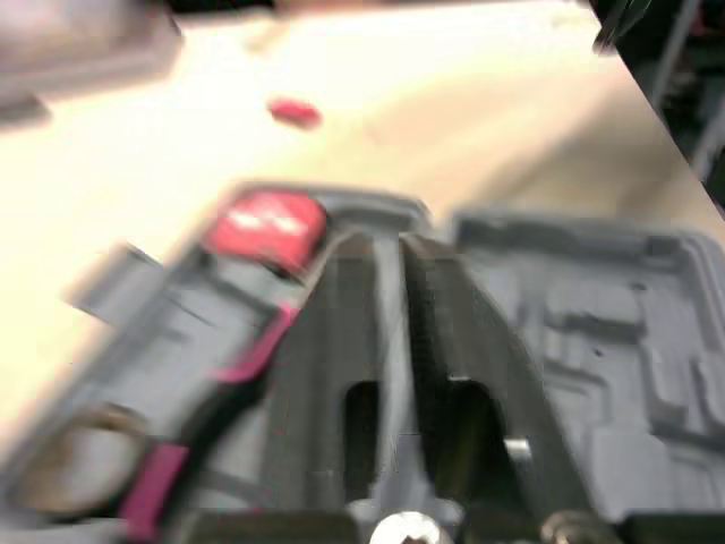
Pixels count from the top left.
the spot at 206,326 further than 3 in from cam yes
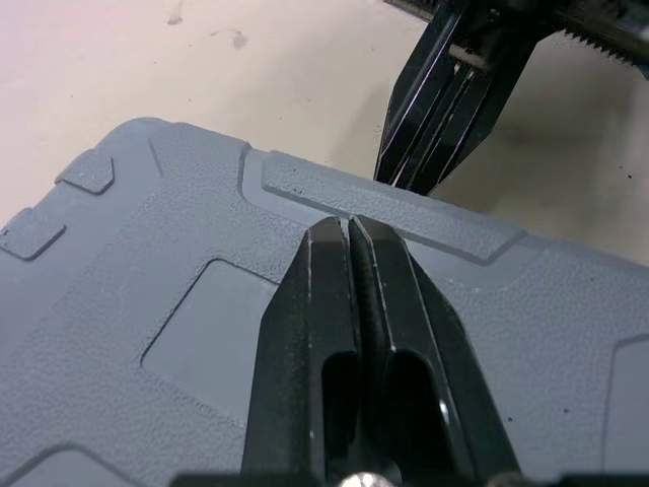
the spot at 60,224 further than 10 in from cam no
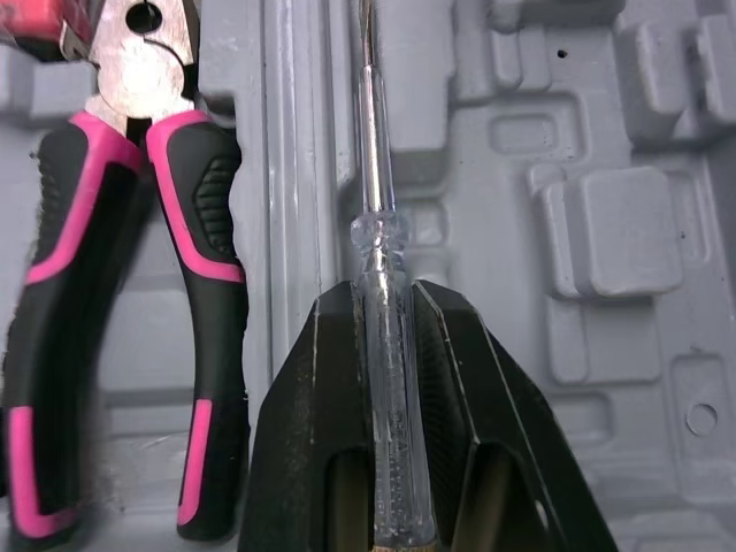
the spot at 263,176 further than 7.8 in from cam no
